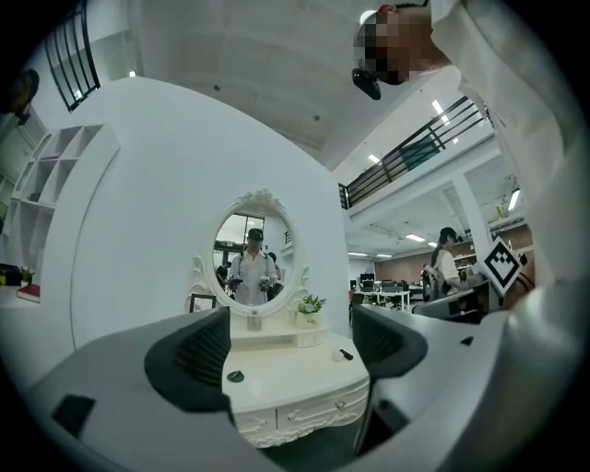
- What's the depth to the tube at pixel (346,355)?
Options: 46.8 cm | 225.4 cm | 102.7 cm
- 46.8 cm
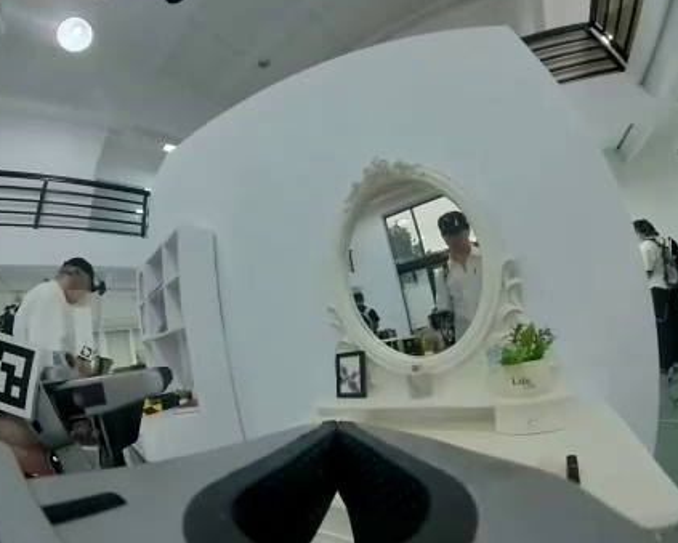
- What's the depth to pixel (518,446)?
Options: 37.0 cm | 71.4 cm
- 37.0 cm
